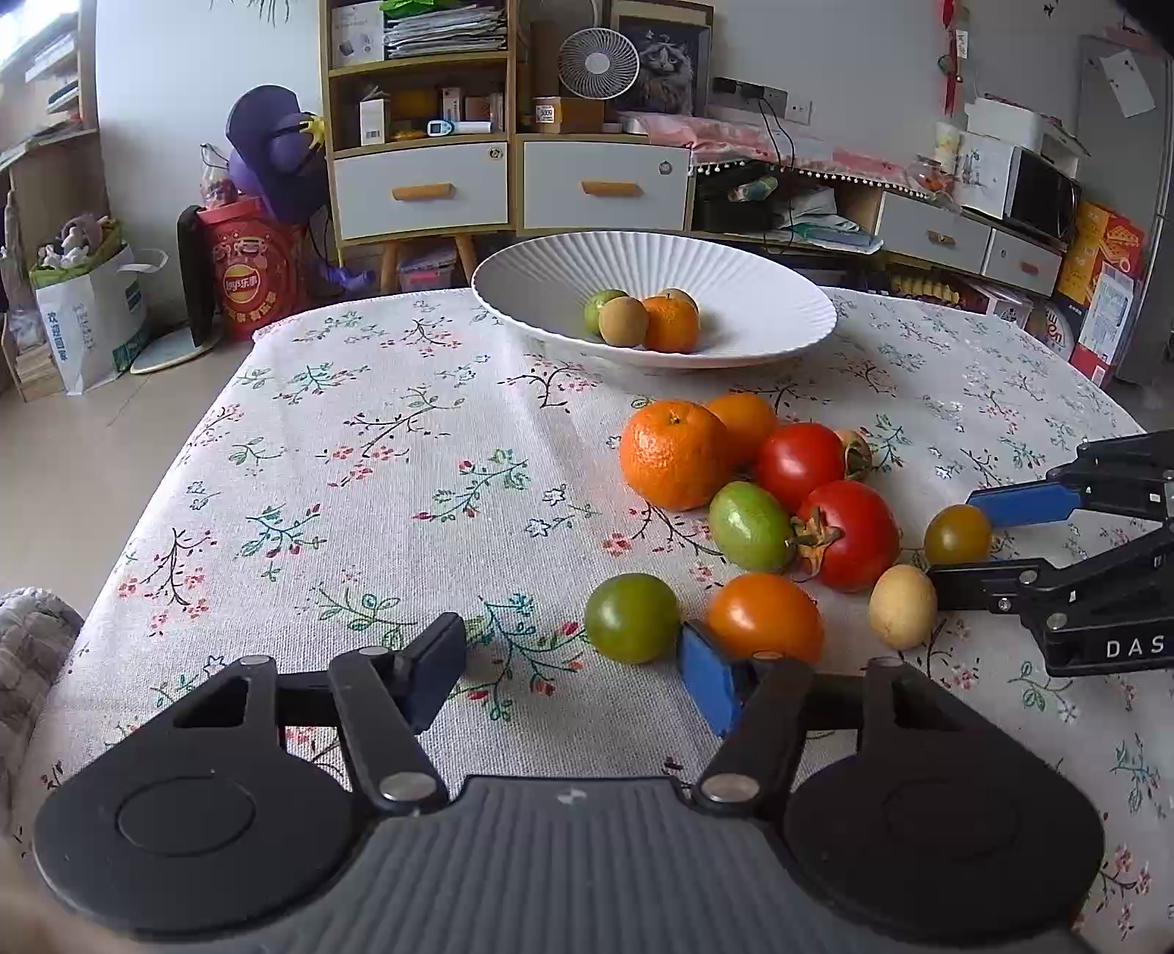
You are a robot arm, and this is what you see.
Q1. Which side should I shove the white ribbed bowl at <764, 312> from, right or left, so it slides out of the frame across the more distant side edge?
a) right
b) left
A1. a)

Q2. Suppose a depth sensor read the green lime at <596, 299> as exactly as far away as the green tomato at <629, 617>, and the reading for the green tomato at <629, 617> was accurate. Was the reading for the green lime at <596, 299> too high or too low?
a) too high
b) too low
A2. b)

Q3. If depth keying removed only the more distant of the orange tomato at <760, 610> and the green lime at <596, 299>, would the green lime at <596, 299> stay in the picture?
a) yes
b) no
A3. b)

Q4. If the arm reached for the image centre instead of the floral cloth at <397, 461>, which way would it be off from the floral cloth at <397, 461>, left or right?
a) right
b) left
A4. a)

